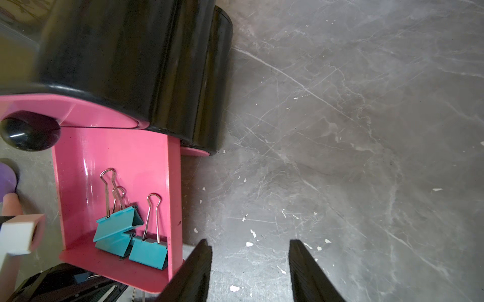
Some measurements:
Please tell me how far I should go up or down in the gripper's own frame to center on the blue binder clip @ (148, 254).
The up/down move of the end effector in its own frame that lines it up with the blue binder clip @ (148, 254) is 4.3 in down.

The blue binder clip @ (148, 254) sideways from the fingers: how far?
For the blue binder clip @ (148, 254): 4.7 in left.

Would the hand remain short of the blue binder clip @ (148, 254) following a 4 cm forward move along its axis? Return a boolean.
True

